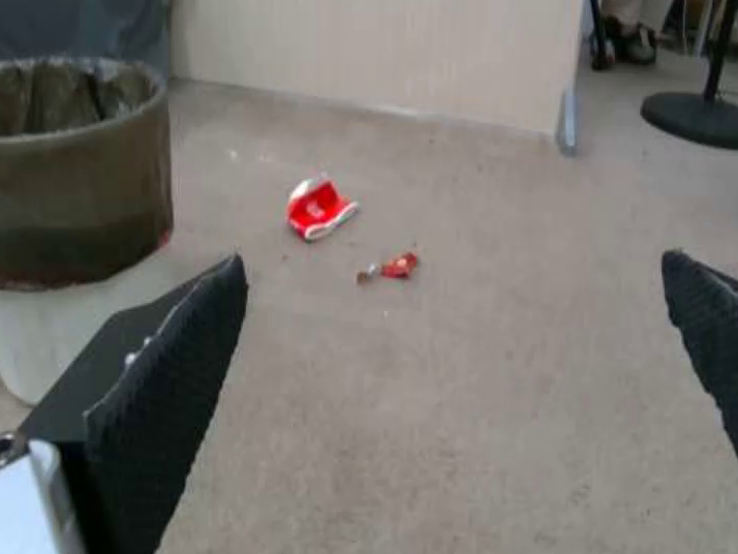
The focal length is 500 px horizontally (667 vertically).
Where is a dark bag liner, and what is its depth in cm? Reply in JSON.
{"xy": [45, 162], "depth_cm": 46.7}
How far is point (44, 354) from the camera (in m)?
0.56
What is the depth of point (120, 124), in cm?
50.5
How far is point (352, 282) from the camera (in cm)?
84.2
